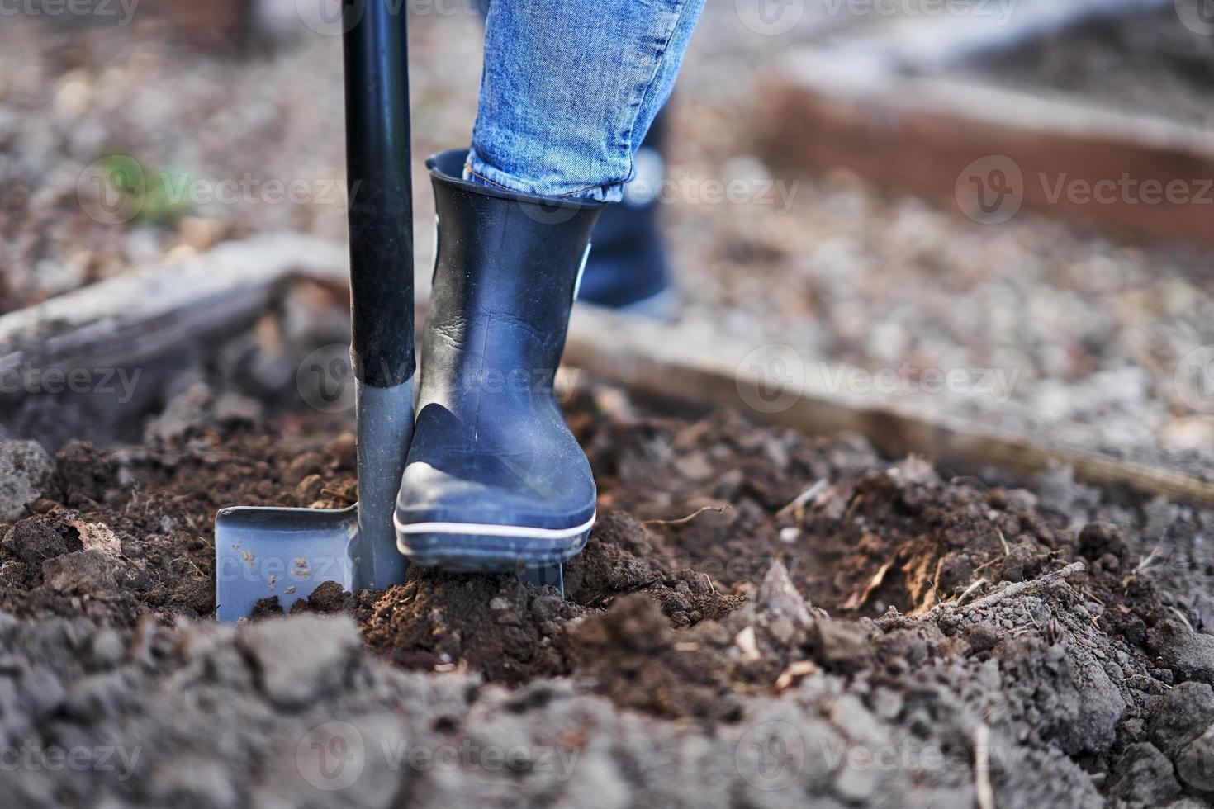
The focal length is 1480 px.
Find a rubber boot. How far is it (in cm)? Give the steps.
Location: (498, 384)
Edge pixels: (490, 569), (505, 191)
Span in the image = sqrt((505 - 490)**2 + (569 - 191)**2) = 378 px
Actual span ~ 22.6 cm
Distance from the camera = focal length * actual span / span in the image = 1480 * 22.6 / 378 = 88.5 cm
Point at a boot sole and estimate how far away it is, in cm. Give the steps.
Location: (488, 546)
Edge pixels: (395, 546), (585, 546)
Span in the image = 585 - 395 = 190 px
Actual span ~ 10.5 cm
Distance from the camera = focal length * actual span / span in the image = 1480 * 10.5 / 190 = 81.8 cm
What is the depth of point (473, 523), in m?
0.82
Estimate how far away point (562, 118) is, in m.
0.85
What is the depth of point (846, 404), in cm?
116.9
